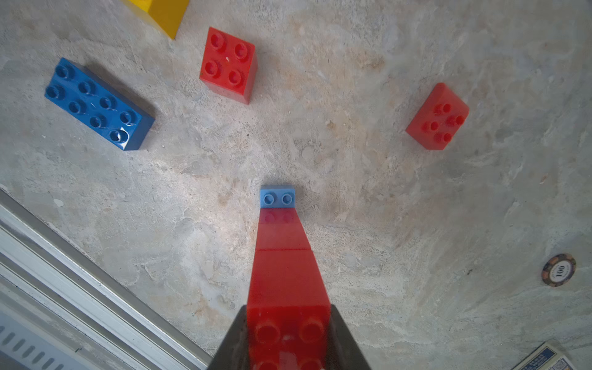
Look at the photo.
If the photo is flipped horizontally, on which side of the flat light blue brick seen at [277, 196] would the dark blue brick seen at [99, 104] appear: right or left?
right
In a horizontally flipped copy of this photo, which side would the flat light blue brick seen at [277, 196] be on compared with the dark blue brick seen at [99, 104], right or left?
left
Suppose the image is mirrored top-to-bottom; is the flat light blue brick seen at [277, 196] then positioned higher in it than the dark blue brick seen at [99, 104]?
yes
